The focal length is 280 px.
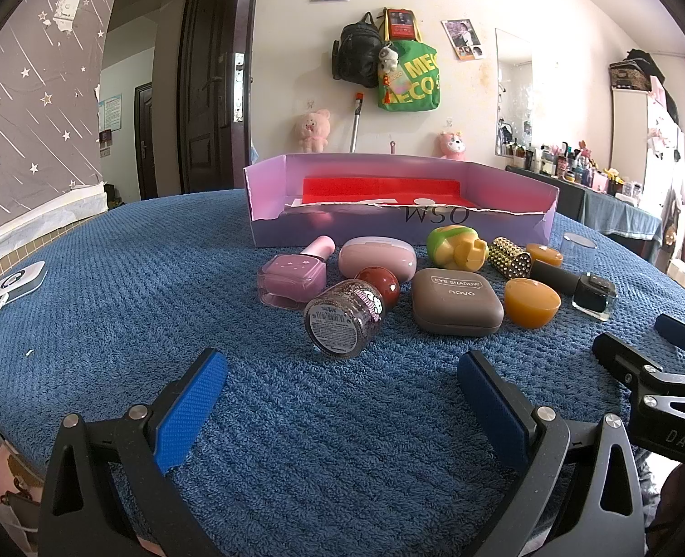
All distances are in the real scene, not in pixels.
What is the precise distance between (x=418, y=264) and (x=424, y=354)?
0.252ft

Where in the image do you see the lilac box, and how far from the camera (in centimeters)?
[271,183], 24.5 centimeters

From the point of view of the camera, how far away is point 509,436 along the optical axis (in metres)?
0.061

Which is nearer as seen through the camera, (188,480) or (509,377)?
(188,480)

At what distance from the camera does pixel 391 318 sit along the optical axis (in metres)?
0.136

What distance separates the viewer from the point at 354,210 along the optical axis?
0.582 ft

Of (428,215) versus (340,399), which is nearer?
(340,399)

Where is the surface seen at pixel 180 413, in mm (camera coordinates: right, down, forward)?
(-49, 41, 68)

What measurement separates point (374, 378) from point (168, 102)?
3.152 feet

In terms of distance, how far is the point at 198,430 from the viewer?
0.076 metres

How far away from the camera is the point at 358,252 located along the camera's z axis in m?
0.152

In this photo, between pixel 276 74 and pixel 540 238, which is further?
pixel 276 74

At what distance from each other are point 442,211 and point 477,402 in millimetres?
131

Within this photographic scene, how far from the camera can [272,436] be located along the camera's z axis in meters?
0.082

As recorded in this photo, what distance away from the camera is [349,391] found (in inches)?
3.92

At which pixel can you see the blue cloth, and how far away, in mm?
(116, 301), 151 mm

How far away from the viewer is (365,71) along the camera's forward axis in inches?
17.84

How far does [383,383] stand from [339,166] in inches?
9.96

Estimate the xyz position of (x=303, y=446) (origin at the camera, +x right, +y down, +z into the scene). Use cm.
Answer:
(-1.3, 5.5, 7.9)
